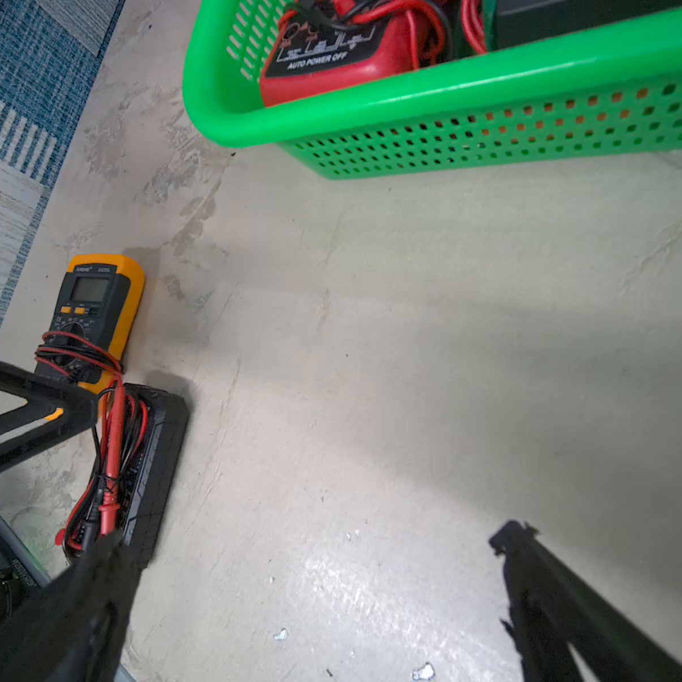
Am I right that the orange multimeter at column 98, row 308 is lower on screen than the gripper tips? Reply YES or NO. NO
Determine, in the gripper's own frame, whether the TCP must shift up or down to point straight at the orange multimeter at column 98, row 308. down
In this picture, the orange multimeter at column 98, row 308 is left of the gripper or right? left
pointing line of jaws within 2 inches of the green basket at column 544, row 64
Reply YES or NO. NO
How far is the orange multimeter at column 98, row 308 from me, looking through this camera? approximately 13.2 inches
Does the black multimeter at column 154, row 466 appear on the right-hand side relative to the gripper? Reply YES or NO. NO
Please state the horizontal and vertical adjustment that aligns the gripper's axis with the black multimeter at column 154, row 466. left: 4.5 inches, then down: 4.2 inches
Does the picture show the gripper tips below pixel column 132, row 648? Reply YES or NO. NO
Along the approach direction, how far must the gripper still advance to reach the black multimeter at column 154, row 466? approximately 5.4 inches
